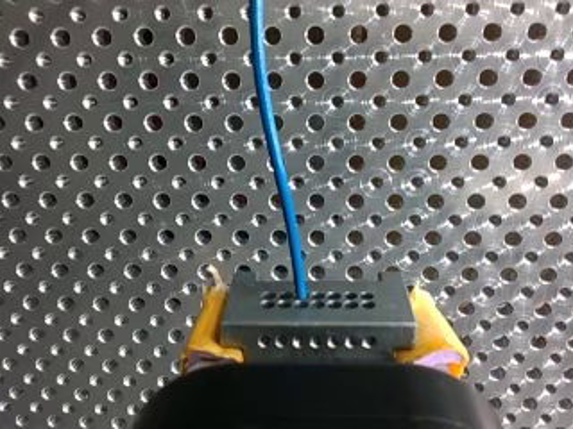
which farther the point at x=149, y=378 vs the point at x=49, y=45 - the point at x=149, y=378
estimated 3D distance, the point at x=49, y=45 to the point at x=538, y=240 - 10.2 inches
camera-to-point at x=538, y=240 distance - 10.7 inches
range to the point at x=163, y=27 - 10.1 inches
